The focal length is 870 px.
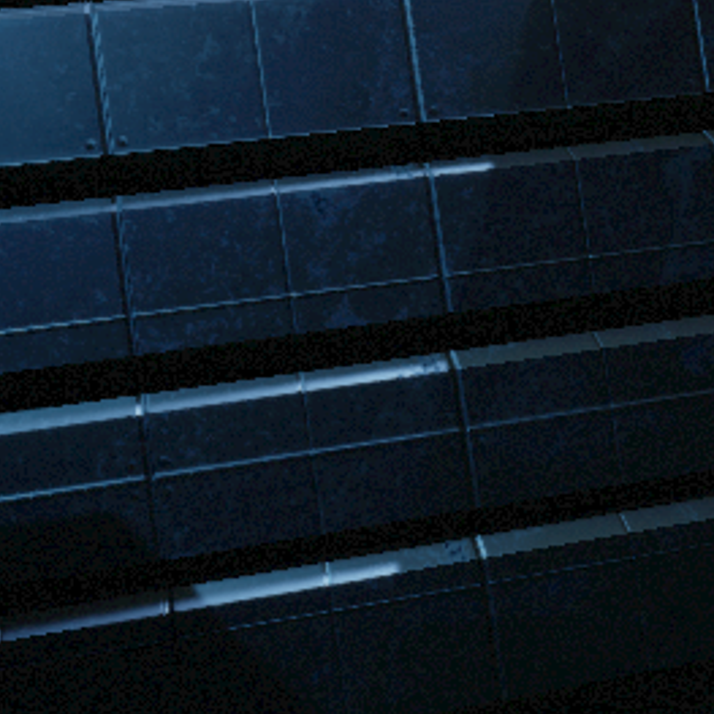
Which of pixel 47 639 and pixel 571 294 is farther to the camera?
pixel 571 294

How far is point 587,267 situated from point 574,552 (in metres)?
1.41

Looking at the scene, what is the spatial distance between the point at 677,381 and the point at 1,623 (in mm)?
3431

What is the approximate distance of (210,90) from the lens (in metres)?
4.09

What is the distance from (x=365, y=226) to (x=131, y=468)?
62.1 inches

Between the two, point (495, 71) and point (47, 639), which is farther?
point (495, 71)

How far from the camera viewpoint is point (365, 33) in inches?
165

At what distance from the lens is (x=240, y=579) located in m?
4.17

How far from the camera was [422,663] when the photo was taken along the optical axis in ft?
13.8

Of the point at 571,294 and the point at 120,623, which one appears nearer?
the point at 120,623

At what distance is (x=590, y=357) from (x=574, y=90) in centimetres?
134

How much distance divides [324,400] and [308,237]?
78 cm

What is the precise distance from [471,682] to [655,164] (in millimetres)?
2716

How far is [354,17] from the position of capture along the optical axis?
418 centimetres

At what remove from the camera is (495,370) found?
167 inches

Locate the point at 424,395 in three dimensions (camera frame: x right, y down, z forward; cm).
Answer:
(33, 18, 421)

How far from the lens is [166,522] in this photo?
4.05m

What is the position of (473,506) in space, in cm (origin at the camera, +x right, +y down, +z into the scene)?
(57, 72, 424)

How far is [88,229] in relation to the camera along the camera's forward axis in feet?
13.2

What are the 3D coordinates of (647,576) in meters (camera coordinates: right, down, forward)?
(1.44, 1.08, 4.34)

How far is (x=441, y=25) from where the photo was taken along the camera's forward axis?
4.23 metres
